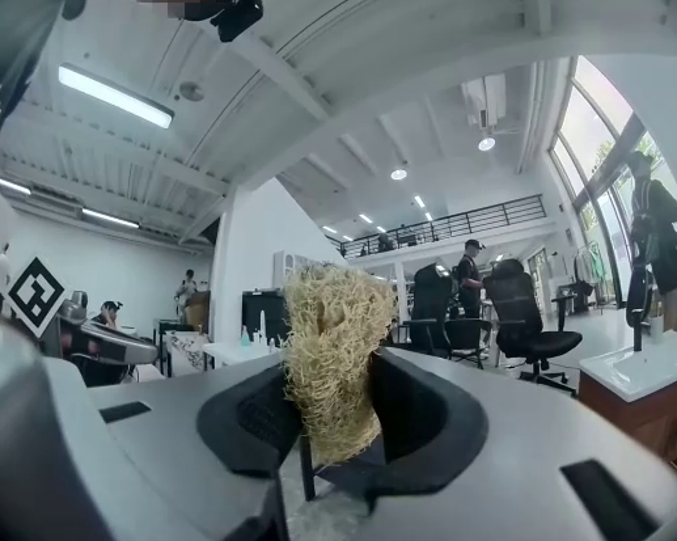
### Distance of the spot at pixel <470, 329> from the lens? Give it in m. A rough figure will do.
About 1.38 meters.

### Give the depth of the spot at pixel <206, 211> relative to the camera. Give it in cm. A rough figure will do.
About 299 centimeters.

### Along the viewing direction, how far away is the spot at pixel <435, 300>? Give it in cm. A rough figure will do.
About 152 centimeters.

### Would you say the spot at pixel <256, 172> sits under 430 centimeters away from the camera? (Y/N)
Y.

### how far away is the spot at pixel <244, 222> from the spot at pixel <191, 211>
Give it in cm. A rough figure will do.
About 206 centimeters.

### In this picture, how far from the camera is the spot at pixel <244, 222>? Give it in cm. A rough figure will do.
About 240 centimeters.

